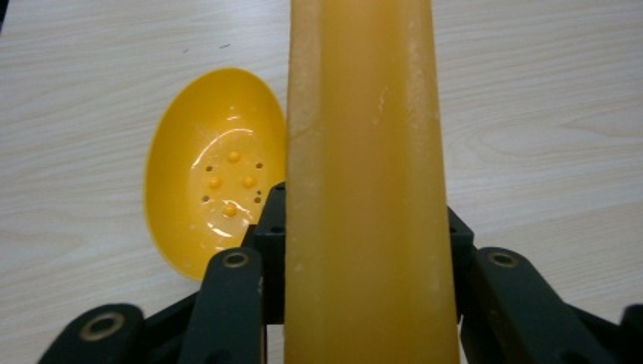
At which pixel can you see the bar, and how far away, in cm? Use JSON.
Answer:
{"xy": [364, 169], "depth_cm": 6.8}

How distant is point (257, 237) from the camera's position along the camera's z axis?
3.28 inches

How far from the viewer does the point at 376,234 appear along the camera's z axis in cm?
6.6

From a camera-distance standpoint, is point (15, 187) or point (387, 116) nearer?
point (387, 116)

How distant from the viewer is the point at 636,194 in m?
0.238

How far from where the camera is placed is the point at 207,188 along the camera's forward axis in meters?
0.203

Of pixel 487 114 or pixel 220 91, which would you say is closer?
pixel 220 91

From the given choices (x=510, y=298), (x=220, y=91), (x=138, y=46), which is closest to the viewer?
(x=510, y=298)

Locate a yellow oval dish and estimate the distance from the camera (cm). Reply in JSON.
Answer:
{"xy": [213, 170], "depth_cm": 20.8}

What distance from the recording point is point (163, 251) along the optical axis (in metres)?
0.159

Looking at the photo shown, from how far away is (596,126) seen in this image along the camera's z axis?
0.857 ft

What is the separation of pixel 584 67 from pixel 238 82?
297mm

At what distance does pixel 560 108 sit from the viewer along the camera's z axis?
0.877 ft

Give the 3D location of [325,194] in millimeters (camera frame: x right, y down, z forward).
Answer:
(1, 3, 68)

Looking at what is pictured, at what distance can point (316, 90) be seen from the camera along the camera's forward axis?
0.071m

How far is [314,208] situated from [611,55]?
1.203 ft

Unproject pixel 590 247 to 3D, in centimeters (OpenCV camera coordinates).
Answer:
(18.1, 4.4, 22.0)

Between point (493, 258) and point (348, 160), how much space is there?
0.130 feet

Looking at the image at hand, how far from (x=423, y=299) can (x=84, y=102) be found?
0.290m
